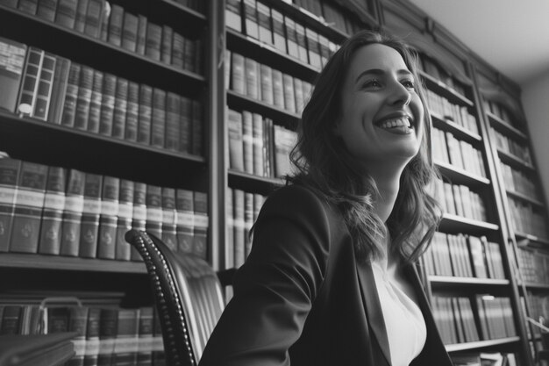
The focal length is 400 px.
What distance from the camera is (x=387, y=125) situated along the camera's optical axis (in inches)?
31.9

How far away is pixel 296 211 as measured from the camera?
0.52 metres

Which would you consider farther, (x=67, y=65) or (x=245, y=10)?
(x=245, y=10)

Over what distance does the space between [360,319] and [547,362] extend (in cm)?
285

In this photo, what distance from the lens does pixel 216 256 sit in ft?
4.50

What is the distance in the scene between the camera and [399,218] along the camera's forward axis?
102 centimetres

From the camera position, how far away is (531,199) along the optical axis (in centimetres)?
330

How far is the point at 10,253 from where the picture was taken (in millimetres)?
1035

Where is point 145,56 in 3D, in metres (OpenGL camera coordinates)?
(-0.46, 0.45, -1.43)

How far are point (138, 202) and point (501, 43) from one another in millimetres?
3224

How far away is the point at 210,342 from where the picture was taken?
1.23 feet

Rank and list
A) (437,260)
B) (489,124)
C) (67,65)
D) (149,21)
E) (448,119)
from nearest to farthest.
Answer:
1. (67,65)
2. (149,21)
3. (437,260)
4. (448,119)
5. (489,124)

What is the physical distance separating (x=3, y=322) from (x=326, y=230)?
952mm

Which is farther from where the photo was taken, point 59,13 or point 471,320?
point 471,320

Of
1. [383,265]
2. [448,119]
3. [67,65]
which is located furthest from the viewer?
[448,119]

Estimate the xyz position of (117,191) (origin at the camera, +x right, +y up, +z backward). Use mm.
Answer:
(-483, -27, -1245)

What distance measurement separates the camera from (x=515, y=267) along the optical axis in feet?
8.65

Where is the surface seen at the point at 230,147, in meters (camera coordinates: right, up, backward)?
(-0.17, 0.13, -1.54)

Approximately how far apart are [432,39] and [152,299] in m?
2.56

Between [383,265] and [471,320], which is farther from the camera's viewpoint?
[471,320]

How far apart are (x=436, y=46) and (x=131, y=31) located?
2.23m

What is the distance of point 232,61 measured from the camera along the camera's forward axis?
1665mm

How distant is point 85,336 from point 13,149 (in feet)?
2.19
